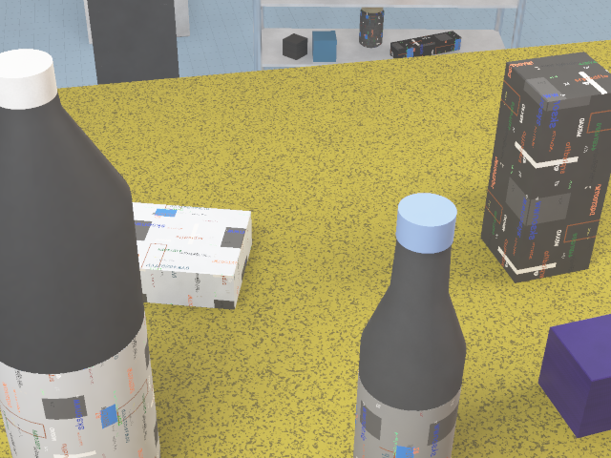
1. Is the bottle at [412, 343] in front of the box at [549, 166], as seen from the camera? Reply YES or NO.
YES
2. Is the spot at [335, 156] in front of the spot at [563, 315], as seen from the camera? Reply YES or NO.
NO
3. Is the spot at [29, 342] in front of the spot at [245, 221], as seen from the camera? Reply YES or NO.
YES
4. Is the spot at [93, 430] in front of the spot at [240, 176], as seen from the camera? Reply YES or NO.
YES
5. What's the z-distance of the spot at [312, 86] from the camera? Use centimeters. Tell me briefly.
In this image, the depth of the spot at [312, 86] is roughly 109.6 centimetres.
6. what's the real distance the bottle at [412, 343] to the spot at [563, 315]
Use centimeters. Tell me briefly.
distance from the bottle at [412, 343] to the spot at [563, 315] is roughly 30.2 centimetres
